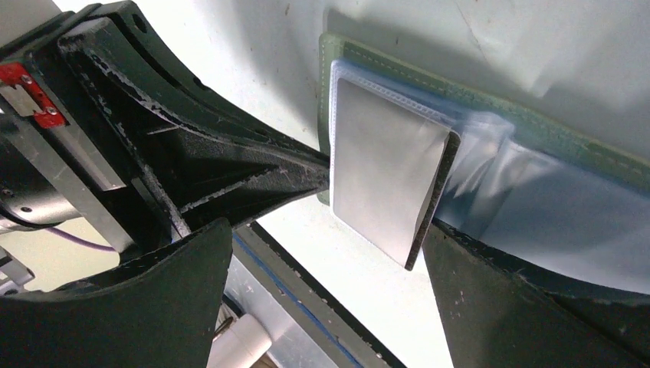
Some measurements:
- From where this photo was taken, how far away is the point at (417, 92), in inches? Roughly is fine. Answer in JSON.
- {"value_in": 5}
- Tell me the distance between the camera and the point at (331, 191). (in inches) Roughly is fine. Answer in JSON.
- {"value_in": 7}
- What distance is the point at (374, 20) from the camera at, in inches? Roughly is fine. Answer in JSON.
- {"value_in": 5}
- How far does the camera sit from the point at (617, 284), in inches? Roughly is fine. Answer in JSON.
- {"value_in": 4}
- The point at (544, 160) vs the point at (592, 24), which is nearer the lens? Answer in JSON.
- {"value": "point at (592, 24)"}
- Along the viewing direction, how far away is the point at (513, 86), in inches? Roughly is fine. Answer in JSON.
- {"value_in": 4}
